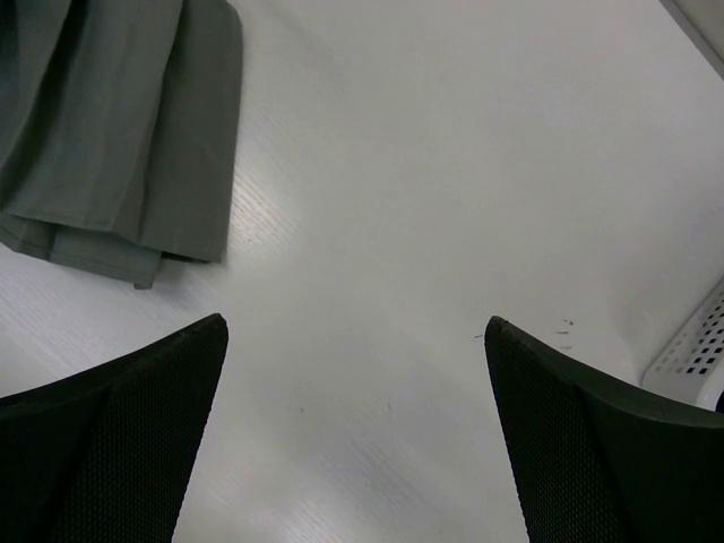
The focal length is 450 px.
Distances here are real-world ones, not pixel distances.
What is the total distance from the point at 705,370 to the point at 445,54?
12.78 inches

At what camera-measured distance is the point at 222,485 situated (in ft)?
1.137

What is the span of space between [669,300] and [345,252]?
1.024 ft

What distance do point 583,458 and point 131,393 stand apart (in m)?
0.089

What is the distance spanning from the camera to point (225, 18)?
332 millimetres

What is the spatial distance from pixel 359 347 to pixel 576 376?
0.929ft

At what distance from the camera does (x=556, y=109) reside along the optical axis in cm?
40.0

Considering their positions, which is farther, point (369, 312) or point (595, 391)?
point (369, 312)

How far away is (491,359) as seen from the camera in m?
0.139

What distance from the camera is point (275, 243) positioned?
0.356 metres

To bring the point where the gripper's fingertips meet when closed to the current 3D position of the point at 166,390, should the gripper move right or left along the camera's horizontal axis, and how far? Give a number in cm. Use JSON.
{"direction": "left", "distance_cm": 4.3}

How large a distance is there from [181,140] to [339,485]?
29.7 cm

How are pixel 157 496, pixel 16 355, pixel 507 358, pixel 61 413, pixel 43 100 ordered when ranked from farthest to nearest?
pixel 16 355
pixel 43 100
pixel 507 358
pixel 157 496
pixel 61 413

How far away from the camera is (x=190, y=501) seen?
342 millimetres

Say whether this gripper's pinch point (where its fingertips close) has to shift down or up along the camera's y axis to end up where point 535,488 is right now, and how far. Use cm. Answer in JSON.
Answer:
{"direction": "down", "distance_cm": 3.2}

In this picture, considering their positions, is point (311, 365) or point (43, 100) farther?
point (311, 365)

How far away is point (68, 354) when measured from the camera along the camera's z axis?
32.9cm

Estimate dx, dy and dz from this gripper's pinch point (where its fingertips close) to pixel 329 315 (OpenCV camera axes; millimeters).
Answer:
(-29, 19, 214)

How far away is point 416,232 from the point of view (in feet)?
1.234

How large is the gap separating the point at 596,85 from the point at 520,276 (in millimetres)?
194

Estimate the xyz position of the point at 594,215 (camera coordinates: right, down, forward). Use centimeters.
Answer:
(20.4, -4.9, 40.6)

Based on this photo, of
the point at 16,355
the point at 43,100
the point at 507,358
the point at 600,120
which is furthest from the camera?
the point at 600,120

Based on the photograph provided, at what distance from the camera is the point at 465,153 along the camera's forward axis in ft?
1.262

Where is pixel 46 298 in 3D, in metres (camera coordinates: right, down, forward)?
(-0.242, 0.022, 0.327)

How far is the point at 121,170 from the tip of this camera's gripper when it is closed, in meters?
0.214

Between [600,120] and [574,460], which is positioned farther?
[600,120]

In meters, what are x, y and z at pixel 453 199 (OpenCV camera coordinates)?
(0.070, -0.059, 0.382)
